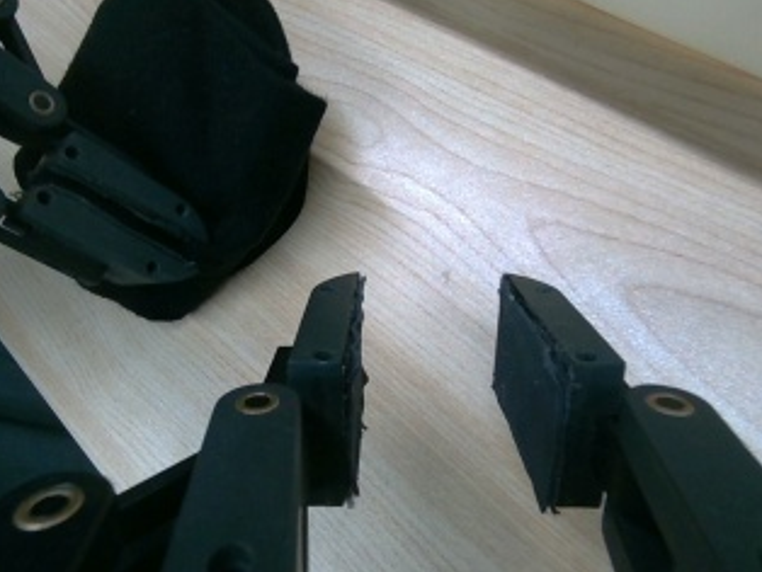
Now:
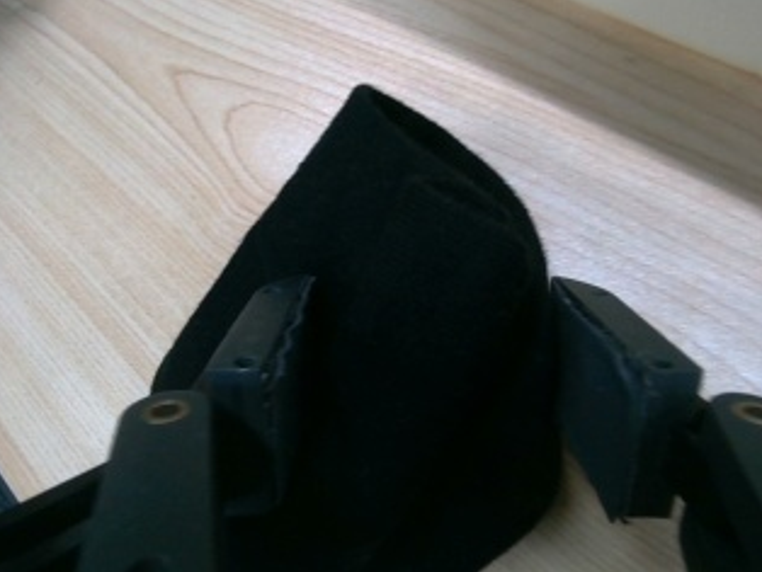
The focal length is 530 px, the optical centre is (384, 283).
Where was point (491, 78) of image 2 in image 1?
out of view
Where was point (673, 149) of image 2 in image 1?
out of view
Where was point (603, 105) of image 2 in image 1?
out of view
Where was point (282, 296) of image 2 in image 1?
on the gripper
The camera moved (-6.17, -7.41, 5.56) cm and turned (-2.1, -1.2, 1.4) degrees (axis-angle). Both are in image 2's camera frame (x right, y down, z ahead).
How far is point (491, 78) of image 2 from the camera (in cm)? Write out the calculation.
Match in image 1: out of view, so can't triangulate
Estimated depth ≈ 13.2 cm
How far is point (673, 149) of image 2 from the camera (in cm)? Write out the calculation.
Match in image 1: out of view, so can't triangulate
Estimated depth ≈ 11.5 cm
